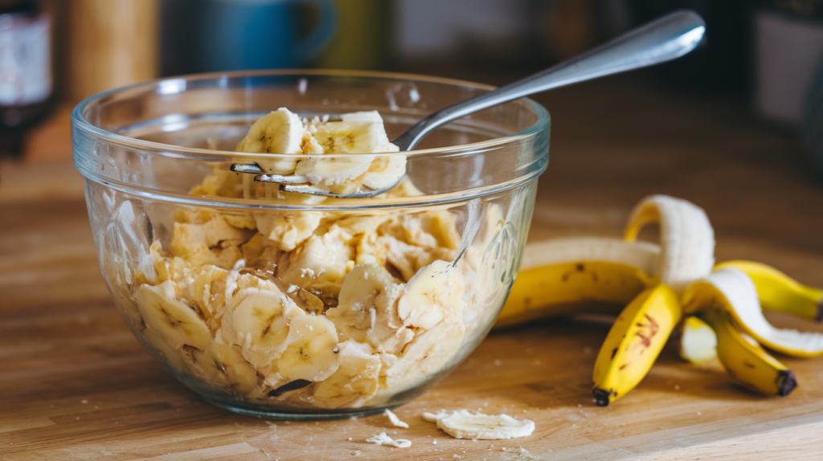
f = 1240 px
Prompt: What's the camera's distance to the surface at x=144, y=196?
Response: 463 mm

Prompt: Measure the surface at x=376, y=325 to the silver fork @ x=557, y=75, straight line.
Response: 139 mm

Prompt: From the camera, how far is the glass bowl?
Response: 462 mm

